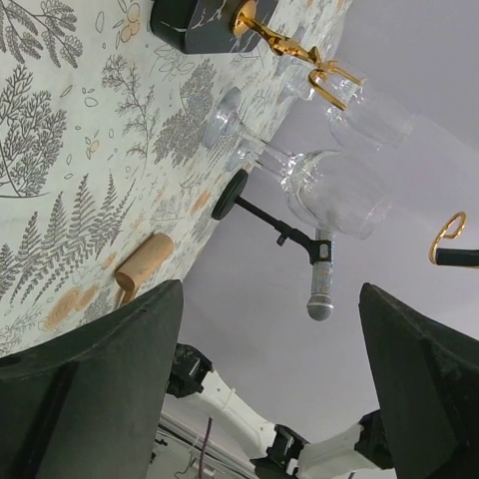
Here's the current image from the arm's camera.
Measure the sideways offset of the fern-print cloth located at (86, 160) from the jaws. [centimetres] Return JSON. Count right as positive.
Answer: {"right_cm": -10}
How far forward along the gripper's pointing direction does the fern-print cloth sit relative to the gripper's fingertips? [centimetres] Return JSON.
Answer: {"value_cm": 9}
